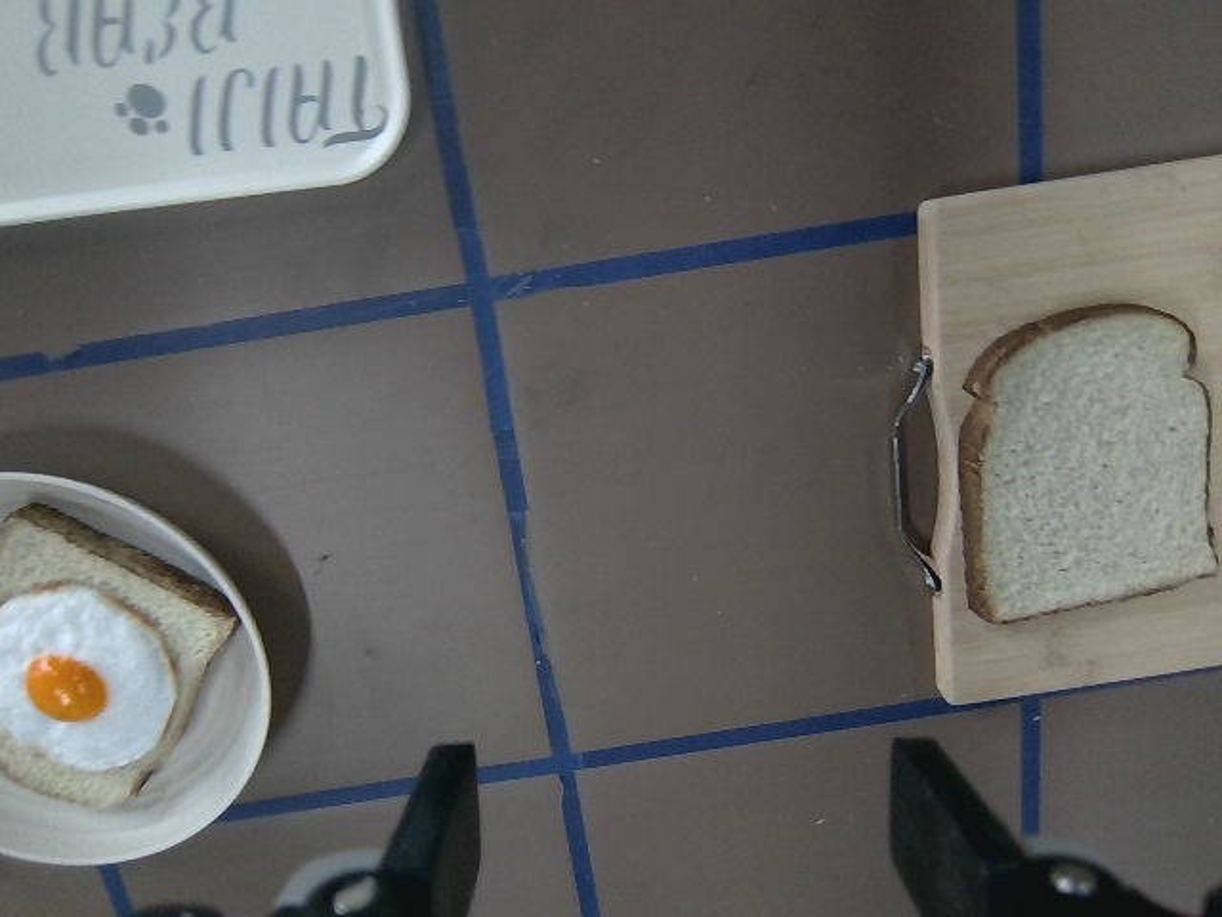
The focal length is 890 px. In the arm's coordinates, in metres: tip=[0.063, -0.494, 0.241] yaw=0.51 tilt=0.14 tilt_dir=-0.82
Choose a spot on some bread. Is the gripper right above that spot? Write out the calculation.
Bread: pixel (1083, 438)
Going straight down, the gripper lands at: (623, 455)
Offset right in the image ≈ 0.200 m
Offset up in the image ≈ 0.006 m
Image right, in the arm's axes = (cos(yaw), sin(yaw)) = (cos(0.51), sin(0.51)) = (0.873, 0.488)
Image up, in the arm's axes = (-sin(yaw), cos(yaw)) = (-0.488, 0.873)
Move = offset right · image right + offset up · image up = 0.200 · (0.873, 0.488) + 0.006 · (-0.488, 0.873) = (0.172, 0.103) m
New position = tip + move = (0.063, -0.494) + (0.172, 0.103) = (0.235, -0.391) m
Distance to move = √(0.172² + 0.103²) = 0.200 m
Lined up (within 0.02 m)? 0.200 ≥ 0.02, so no
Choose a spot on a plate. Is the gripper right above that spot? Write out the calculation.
Plate: pixel (205, 772)
Going straight down, the gripper lands at: (623, 455)
Offset right in the image ≈ -0.206 m
Offset up in the image ≈ -0.152 m
Image right, in the arm's axes = (cos(yaw), sin(yaw)) = (cos(0.51), sin(0.51)) = (0.873, 0.488)
Image up, in the arm's axes = (-sin(yaw), cos(yaw)) = (-0.488, 0.873)
Move = offset right · image right + offset up · image up = -0.206 · (0.873, 0.488) + (-0.152) · (-0.488, 0.873) = (-0.106, -0.233) m
New position = tip + move = (0.063, -0.494) + (-0.106, -0.233) = (-0.043, -0.727) m
Distance to move = √((-0.106)² + (-0.233)²) = 0.256 m
Lined up (within 0.02 m)? 0.256 ≥ 0.02, so no
